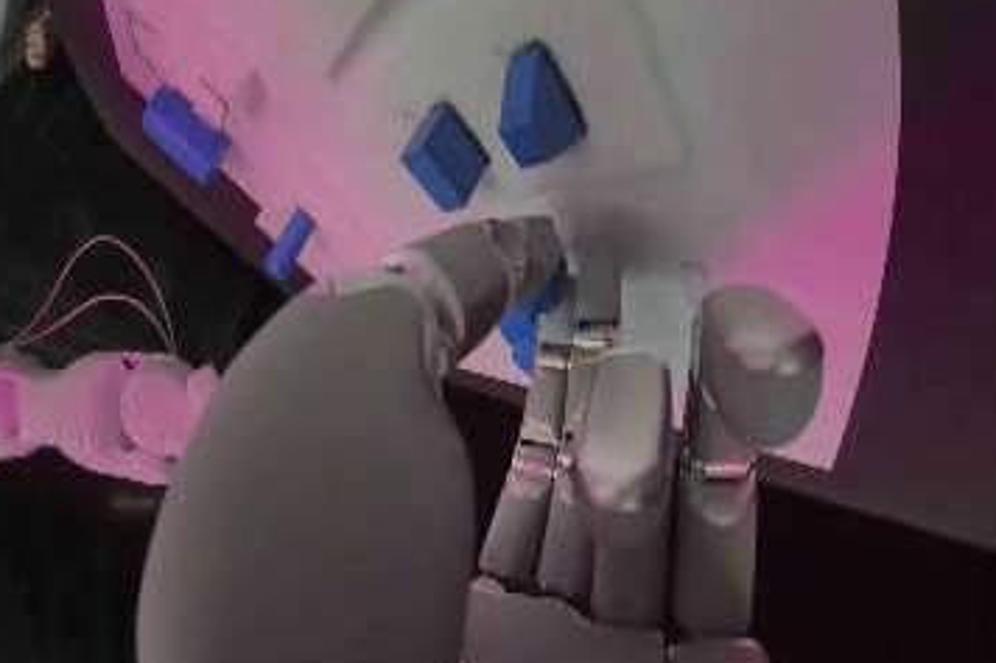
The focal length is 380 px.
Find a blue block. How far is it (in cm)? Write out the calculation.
Pixel: (541, 118)
Opposite edges: (510, 62), (557, 154)
Size in the image = sqrt((557 - 510)**2 + (154 - 62)**2) = 103 px
Physical size ~ 2.2 cm
Depth = focal length * physical size / size in the image = 380 * 2.2 / 103 = 8.1 cm
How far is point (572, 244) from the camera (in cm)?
13.5
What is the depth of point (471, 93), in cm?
9.7
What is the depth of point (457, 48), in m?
0.087
